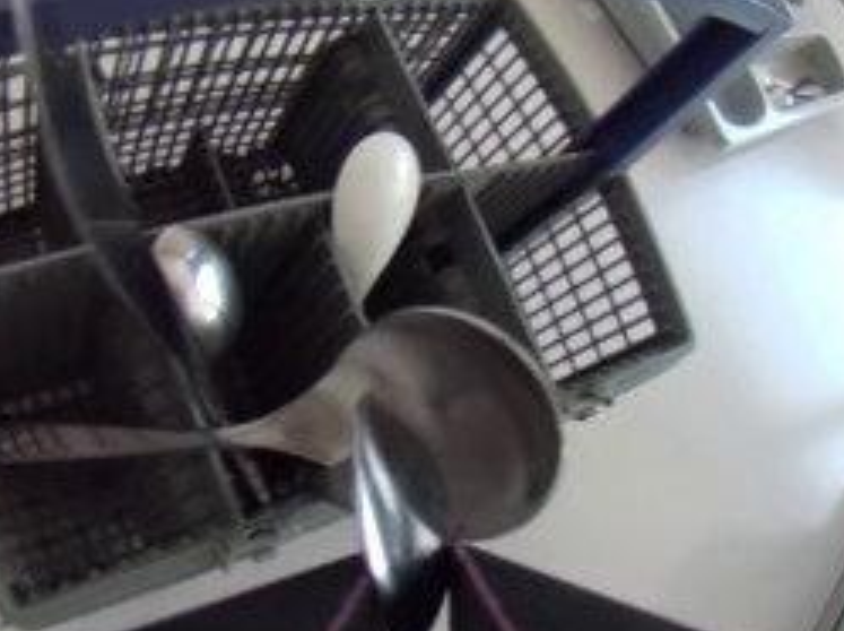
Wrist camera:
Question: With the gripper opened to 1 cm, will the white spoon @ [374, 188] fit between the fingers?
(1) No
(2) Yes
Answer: (1)

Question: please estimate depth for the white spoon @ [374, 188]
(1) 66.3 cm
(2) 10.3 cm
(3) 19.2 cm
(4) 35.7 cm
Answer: (3)

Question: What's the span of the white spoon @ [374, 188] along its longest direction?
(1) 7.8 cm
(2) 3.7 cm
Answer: (2)

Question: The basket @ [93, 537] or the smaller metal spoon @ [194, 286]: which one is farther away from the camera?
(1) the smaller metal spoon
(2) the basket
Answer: (2)

